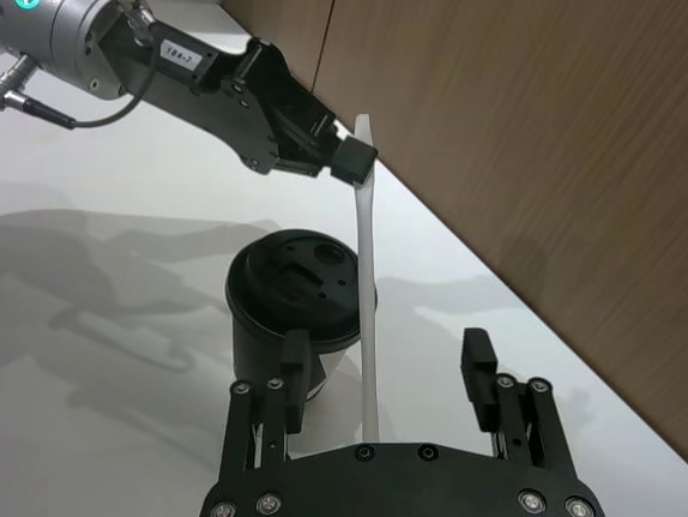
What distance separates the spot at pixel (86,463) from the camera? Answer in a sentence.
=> The distance from the camera to the spot at pixel (86,463) is 26.8 cm.
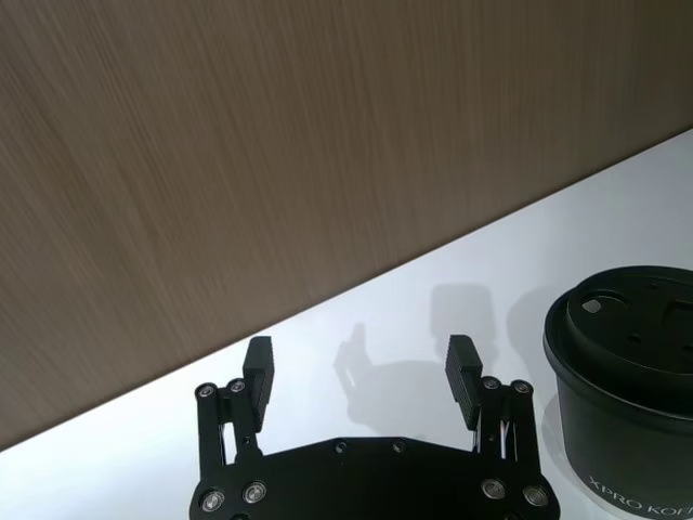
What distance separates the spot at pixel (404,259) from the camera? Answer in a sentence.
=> The distance from the camera to the spot at pixel (404,259) is 45.3 cm.
